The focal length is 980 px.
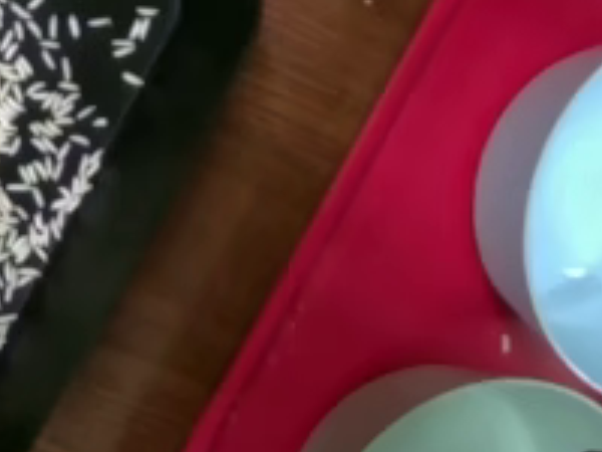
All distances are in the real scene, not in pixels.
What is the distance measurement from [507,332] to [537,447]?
0.039 metres

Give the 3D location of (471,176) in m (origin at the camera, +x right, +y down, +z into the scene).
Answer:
(0.054, -0.017, 0.343)

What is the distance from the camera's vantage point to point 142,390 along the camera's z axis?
1.026 feet

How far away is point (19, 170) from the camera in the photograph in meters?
0.280

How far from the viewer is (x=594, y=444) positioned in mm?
345

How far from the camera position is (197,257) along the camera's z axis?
0.311 meters

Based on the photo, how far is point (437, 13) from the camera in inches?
12.38

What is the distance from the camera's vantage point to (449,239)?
1.128ft

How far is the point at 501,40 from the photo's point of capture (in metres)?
0.336

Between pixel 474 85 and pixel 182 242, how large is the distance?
0.359 feet

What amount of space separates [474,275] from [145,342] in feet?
0.378

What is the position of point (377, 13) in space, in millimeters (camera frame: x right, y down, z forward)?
(23, -68, 319)

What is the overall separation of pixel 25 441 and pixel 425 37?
0.174 m

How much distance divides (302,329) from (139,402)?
0.058m

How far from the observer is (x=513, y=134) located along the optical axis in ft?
1.076

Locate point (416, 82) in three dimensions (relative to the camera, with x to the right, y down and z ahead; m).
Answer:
(0.036, -0.046, 0.327)

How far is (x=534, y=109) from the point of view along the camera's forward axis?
32.4 cm

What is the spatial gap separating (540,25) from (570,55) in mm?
16
